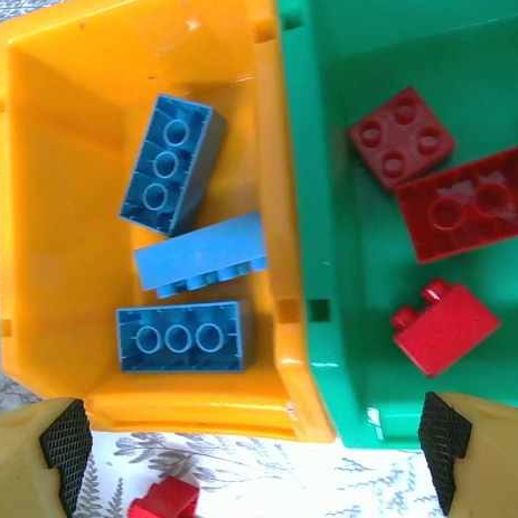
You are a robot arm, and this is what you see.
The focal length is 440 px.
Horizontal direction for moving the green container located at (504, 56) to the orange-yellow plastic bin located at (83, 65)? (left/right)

left

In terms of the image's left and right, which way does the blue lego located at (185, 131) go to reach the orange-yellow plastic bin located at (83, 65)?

left

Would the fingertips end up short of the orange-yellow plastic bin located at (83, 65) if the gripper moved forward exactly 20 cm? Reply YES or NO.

NO

